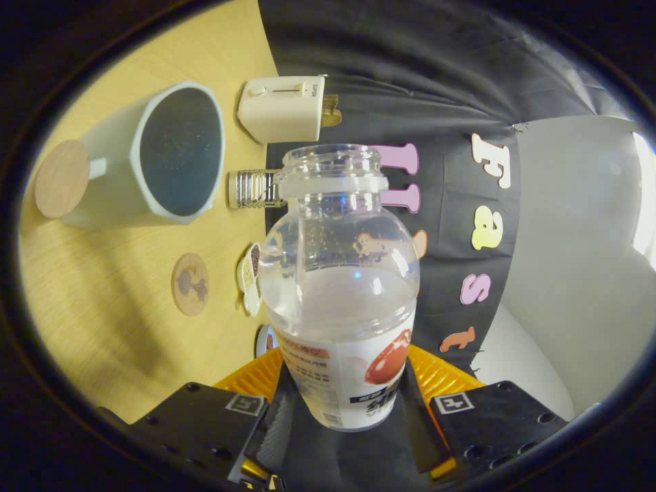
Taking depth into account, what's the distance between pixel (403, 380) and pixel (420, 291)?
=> That's roughly 93.8 cm.
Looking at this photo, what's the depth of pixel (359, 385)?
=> The camera is 7.7 cm from pixel (359, 385).
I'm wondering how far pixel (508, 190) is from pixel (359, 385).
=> It's about 141.9 cm.
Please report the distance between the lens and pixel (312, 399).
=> About 9.1 cm.
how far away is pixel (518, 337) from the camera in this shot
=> Depth: 118.2 cm.
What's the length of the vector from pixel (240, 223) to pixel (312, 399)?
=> About 38.3 cm, straight-line.
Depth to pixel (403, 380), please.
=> Pixel (403, 380) sits about 9.1 cm away.
